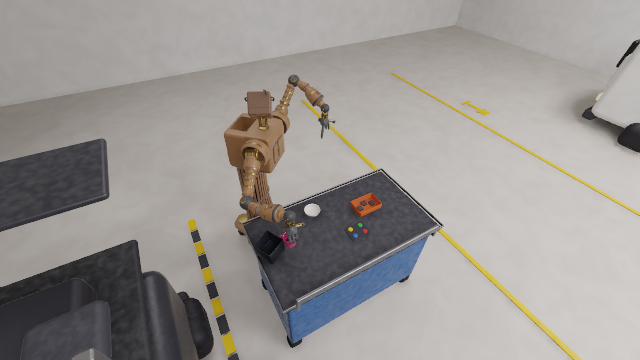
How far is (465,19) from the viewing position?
30.393 ft

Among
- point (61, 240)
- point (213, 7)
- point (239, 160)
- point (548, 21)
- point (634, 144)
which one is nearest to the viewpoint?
point (239, 160)

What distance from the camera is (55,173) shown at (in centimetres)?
163.0

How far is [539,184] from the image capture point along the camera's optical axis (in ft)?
13.112

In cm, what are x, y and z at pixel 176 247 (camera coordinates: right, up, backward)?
(-156.5, -73.6, -314.3)

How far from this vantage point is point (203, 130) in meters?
4.794

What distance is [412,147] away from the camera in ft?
14.977

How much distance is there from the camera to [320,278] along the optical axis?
1.949m

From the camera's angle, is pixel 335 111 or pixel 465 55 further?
pixel 465 55

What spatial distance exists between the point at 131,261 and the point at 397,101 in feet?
16.703

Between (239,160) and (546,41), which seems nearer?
(239,160)

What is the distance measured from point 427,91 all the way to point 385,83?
2.917 feet

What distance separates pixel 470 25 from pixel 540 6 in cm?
200.4

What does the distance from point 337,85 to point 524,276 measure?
468.5 centimetres

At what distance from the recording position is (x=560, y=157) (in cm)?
445.3

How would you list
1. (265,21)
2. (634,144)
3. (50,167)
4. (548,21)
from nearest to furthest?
1. (50,167)
2. (634,144)
3. (265,21)
4. (548,21)

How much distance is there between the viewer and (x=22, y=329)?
1402 millimetres

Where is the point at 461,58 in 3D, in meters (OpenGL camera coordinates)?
(3.635, 3.121, -7.406)

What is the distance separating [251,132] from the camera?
7.030ft

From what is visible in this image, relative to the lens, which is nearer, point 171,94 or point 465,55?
point 171,94

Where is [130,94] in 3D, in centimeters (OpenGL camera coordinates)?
(-371.4, 167.6, -565.0)

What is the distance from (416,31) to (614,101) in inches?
225.30

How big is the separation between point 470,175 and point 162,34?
6231 millimetres
